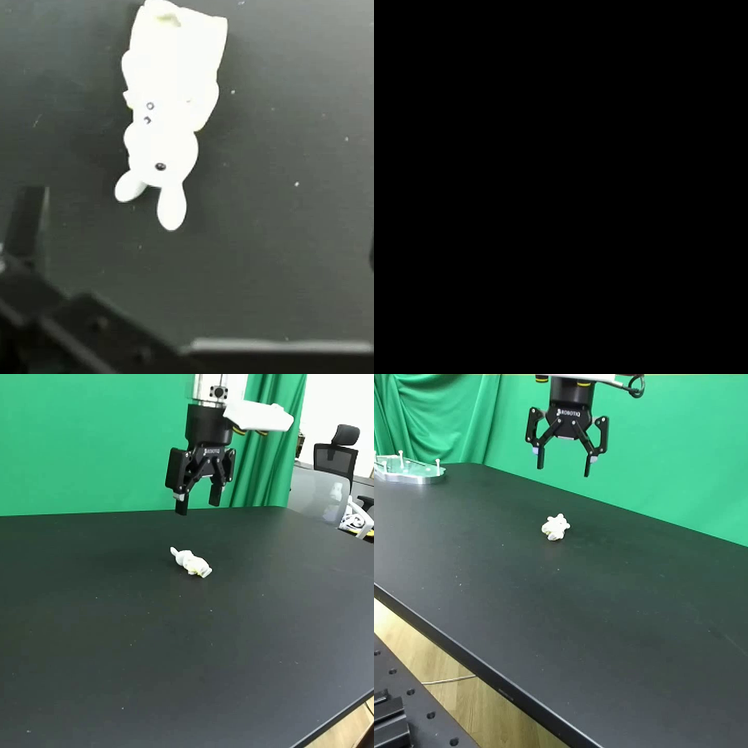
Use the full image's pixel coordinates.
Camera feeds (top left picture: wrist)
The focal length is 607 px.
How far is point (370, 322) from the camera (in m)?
0.319
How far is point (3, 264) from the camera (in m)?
0.116
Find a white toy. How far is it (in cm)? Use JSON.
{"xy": [172, 65], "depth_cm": 25.8}
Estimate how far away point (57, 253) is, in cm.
31.2
